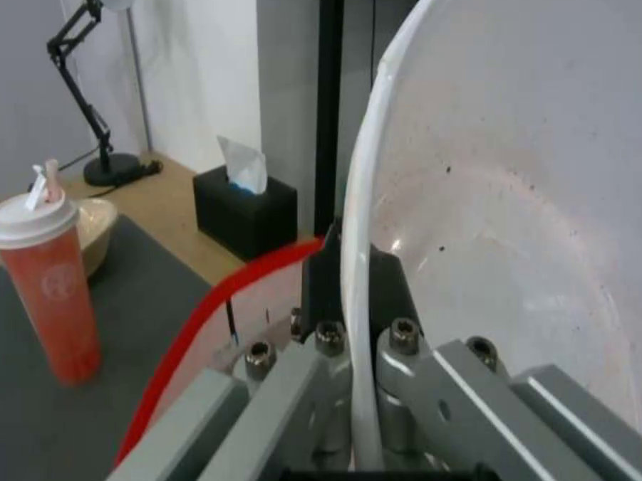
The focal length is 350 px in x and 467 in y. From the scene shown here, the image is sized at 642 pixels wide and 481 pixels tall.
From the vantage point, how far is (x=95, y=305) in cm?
58.6

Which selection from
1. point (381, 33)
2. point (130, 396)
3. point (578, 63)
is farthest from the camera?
point (381, 33)

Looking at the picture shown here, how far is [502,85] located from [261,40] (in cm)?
66.6

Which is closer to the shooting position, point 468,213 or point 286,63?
point 468,213

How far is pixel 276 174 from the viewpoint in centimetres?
88.4

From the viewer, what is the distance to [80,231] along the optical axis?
2.249 ft

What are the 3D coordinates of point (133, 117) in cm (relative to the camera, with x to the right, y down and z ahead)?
(-60.6, -30.0, 110.3)

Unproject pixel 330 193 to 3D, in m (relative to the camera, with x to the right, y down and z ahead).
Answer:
(0.023, -0.094, 0.918)

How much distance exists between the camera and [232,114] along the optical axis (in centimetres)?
84.8

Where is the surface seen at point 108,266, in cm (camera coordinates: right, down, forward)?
(-41.7, 3.8, 66.7)

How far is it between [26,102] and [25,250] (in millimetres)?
1070

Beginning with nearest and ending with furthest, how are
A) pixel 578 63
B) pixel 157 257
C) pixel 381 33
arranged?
pixel 578 63
pixel 157 257
pixel 381 33

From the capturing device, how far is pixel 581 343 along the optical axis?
0.623 ft

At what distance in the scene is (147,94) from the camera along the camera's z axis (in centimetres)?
107.4

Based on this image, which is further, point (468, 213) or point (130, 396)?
point (130, 396)

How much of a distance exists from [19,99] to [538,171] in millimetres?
1493

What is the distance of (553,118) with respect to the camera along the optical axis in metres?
0.19

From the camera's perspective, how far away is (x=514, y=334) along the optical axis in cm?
18.9

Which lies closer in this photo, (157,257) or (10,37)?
(157,257)

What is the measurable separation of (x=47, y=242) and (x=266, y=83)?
516 millimetres

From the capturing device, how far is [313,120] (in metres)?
0.93

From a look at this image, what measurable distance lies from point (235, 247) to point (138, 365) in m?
0.26

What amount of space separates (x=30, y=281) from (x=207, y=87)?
589 mm
